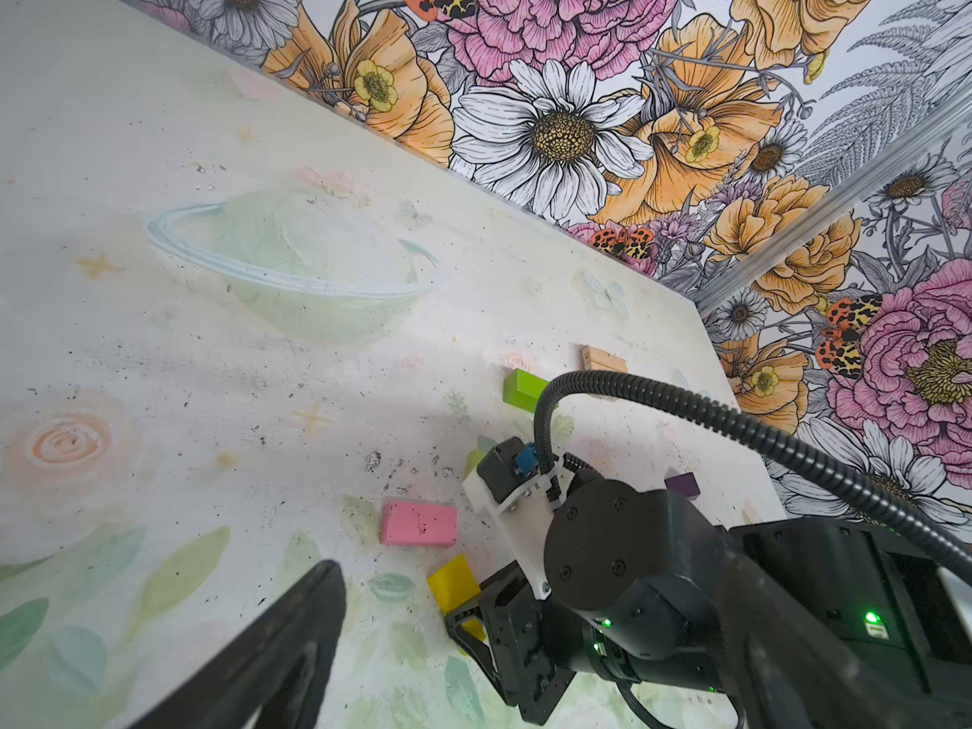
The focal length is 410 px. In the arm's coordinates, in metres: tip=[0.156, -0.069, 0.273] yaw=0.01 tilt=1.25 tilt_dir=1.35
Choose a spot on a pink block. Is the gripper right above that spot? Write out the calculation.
Pink block: pixel (421, 525)
Where the gripper would land: (286, 682)
Gap right in the picture ≈ 0.065 m
Gap up in the picture ≈ 0.097 m
Picture right, in the arm's axes = (cos(yaw), sin(yaw)) = (cos(0.01), sin(0.01)) = (1.000, 0.010)
Picture up, in the arm's axes = (-sin(yaw), cos(yaw)) = (-0.010, 1.000)
Move = gap right × picture right + gap up × picture up = 0.065 × (1.000, 0.010) + 0.097 × (-0.010, 1.000) = (0.064, 0.098) m
New position = tip + move = (0.156, -0.069) + (0.064, 0.098) = (0.220, 0.029) m
Length of the move = √(0.064² + 0.098²) = 0.117 m
Lined up (within 0.02 m)? 0.117 ≥ 0.02, so no
